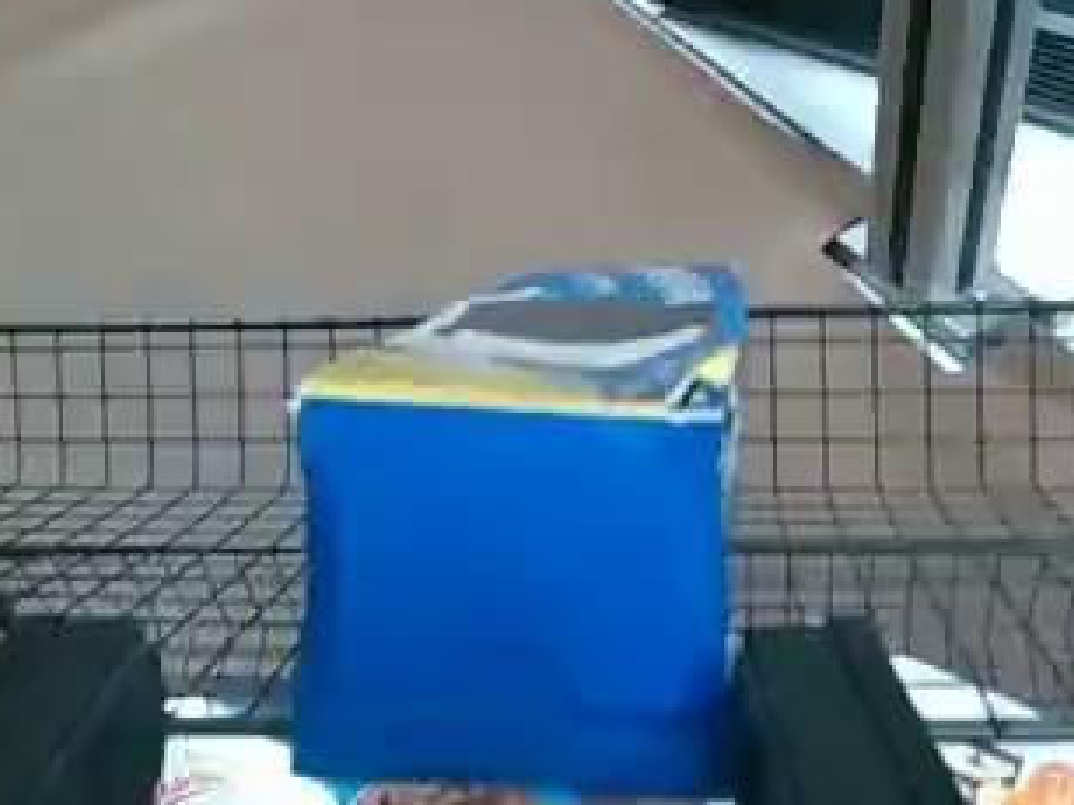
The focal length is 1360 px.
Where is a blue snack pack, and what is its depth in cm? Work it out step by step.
Position in the image: (519, 463)
Edge pixels: (308, 526), (720, 531)
Apparent size = sqrt((720 - 308)^2 + (531 - 526)^2) = 412 px
True size ≈ 5.3 cm
Distance = focal length * true size / apparent size = 1360 * 5.3 / 412 = 17.5 cm
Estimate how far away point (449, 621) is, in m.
0.172
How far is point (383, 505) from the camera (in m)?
0.173
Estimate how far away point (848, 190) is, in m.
0.623
